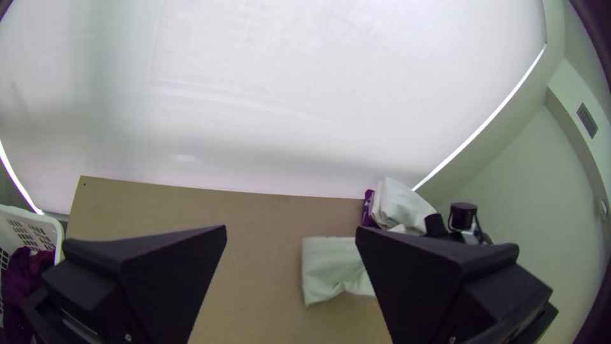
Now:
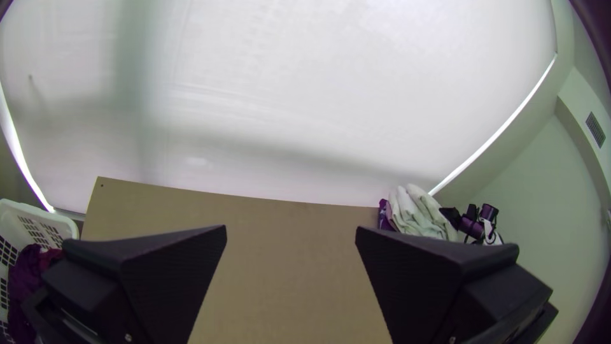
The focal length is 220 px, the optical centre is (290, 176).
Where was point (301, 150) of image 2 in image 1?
[282, 144]
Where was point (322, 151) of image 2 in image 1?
[303, 145]
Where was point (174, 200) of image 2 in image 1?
[158, 197]
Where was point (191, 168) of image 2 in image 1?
[174, 165]
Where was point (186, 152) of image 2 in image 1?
[168, 149]
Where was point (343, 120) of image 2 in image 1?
[323, 114]
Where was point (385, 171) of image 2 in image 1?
[369, 163]
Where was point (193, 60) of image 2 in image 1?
[172, 58]
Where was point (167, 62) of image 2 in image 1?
[147, 61]
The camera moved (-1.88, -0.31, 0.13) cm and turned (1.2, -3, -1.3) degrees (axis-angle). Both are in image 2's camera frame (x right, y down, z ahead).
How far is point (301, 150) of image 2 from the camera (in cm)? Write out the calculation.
Same point in image 1: (282, 144)
Lens distortion: small
With the camera's turn undone = (282, 144) rotated by (-1.2, 3, 1.3) degrees = (294, 149)
Disparity in x = 294 - 301 = -7 px, too small to triangulate
Estimated depth: about 58.1 cm
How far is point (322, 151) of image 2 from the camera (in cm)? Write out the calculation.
Same point in image 1: (303, 145)
Lens distortion: small
With the camera's turn undone = (303, 145) rotated by (-1.2, 3, 1.3) degrees = (315, 150)
Disparity in x = 315 - 322 = -7 px, too small to triangulate
Estimated depth: about 60.1 cm
